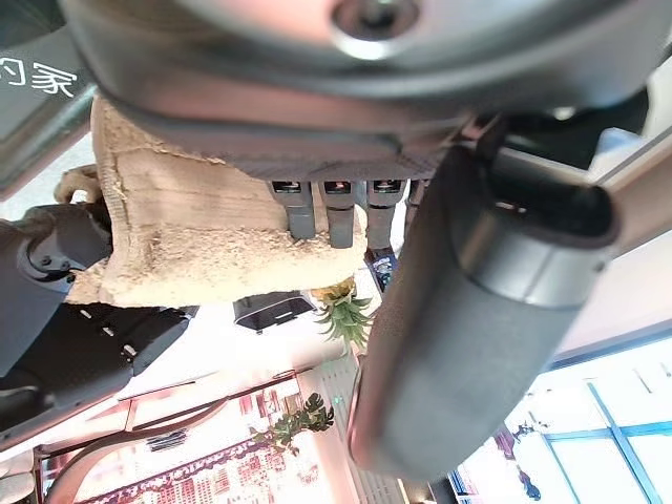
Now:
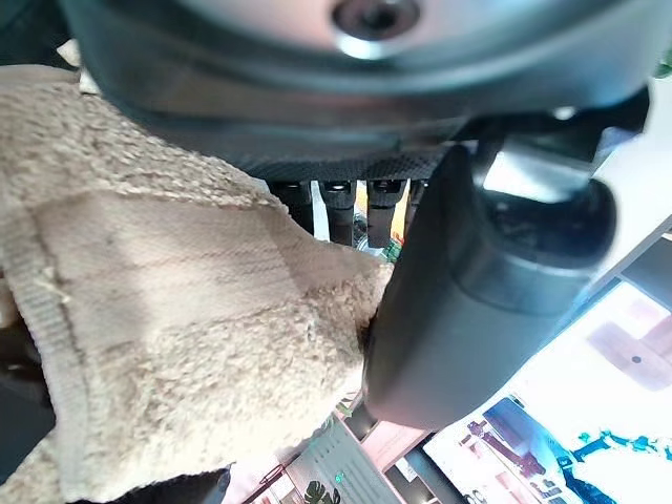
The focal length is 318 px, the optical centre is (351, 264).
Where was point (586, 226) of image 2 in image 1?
on the gripper
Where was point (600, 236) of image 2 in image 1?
on the gripper
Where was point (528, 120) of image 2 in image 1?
on the gripper
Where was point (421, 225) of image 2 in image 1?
on the gripper
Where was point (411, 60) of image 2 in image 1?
on the gripper
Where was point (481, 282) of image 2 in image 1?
on the gripper
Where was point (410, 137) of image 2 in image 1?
on the gripper
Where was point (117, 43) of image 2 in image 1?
on the gripper
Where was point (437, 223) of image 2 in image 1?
on the gripper
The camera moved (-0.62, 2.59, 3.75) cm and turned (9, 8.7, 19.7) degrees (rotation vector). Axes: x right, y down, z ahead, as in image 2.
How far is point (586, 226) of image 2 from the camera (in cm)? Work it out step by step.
Same point in image 1: it moves with the camera, so can't triangulate
Estimated depth ≈ 5.4 cm
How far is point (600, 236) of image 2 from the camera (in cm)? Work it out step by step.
Same point in image 1: it moves with the camera, so can't triangulate
Estimated depth ≈ 5.4 cm
